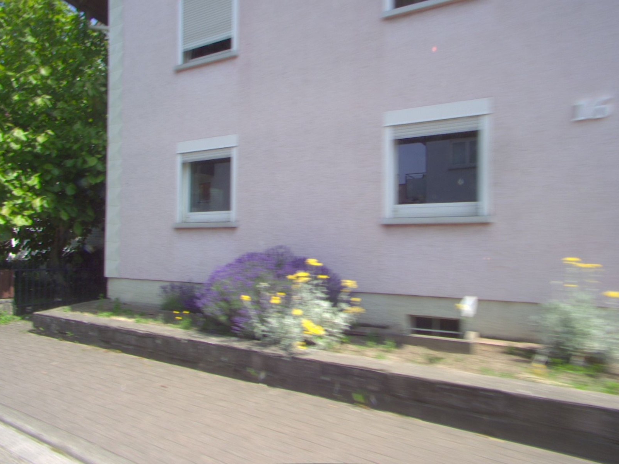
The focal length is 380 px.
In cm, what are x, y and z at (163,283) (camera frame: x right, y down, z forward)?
(-257, 87, 678)

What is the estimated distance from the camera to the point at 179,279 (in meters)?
6.59

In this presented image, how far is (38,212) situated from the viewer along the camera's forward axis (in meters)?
7.12

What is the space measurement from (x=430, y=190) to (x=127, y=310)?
20.9 ft

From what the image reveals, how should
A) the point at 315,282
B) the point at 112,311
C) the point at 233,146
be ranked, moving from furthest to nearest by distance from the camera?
the point at 112,311 → the point at 233,146 → the point at 315,282

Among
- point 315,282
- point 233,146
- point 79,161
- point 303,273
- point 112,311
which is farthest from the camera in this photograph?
point 79,161

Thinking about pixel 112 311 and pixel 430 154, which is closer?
pixel 112 311

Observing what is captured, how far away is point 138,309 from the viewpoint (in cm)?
662

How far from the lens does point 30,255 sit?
1463cm

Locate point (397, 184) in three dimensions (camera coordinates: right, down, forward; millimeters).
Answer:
(1179, -607, 5028)

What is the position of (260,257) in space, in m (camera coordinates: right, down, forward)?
(-0.64, 0.33, 5.00)

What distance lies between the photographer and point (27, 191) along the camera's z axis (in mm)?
6909

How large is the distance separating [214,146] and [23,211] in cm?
366

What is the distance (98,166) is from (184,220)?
2257 mm

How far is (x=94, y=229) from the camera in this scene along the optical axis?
1442 cm

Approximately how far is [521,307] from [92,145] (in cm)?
773

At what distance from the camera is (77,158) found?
857 cm

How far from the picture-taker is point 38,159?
7.33 meters

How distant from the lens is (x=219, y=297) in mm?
4345

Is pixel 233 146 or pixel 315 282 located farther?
pixel 233 146

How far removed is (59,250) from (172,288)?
18.8 feet

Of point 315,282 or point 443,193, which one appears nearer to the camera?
point 315,282

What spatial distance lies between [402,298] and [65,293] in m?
8.42
